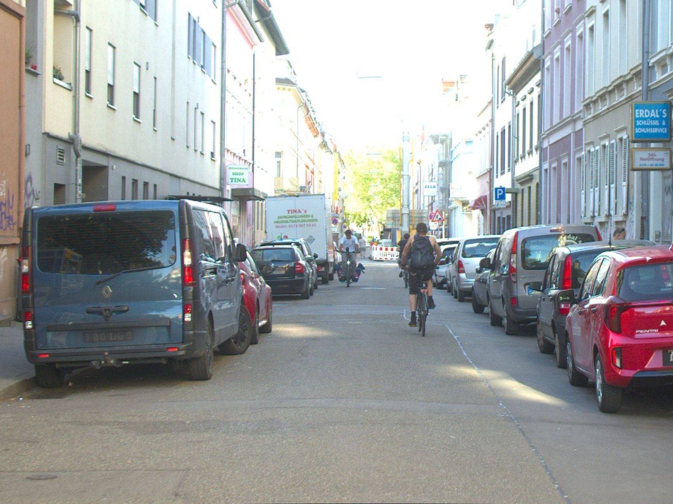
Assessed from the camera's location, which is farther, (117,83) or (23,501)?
(117,83)

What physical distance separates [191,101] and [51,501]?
3610cm

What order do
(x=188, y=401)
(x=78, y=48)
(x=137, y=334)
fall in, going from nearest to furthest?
(x=188, y=401), (x=137, y=334), (x=78, y=48)

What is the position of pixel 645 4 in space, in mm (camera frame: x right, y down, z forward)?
(7095, -5646, 32984)

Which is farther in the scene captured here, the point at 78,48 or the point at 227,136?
the point at 227,136

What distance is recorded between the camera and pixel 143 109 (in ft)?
115

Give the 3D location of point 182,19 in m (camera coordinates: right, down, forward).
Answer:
(-4.43, -6.68, 41.59)

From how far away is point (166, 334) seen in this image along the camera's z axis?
14.7 metres

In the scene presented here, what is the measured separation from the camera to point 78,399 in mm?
14114

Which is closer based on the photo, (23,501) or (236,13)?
(23,501)

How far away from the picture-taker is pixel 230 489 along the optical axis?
850 centimetres

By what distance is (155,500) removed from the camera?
8196mm

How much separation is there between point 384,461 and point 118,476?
178 cm

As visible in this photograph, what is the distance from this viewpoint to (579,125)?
4377 centimetres

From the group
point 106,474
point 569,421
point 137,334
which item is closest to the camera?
point 106,474

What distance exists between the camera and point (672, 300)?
12.8 meters

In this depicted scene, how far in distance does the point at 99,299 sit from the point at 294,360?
3987 mm

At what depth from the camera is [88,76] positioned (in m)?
28.5

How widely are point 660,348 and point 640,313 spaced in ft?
1.15

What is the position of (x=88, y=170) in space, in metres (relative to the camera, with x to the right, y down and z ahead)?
(-4.89, -1.60, 28.49)

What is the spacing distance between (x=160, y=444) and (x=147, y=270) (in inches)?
178

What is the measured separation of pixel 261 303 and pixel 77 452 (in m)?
10.4

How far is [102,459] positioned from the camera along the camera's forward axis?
9.75 m
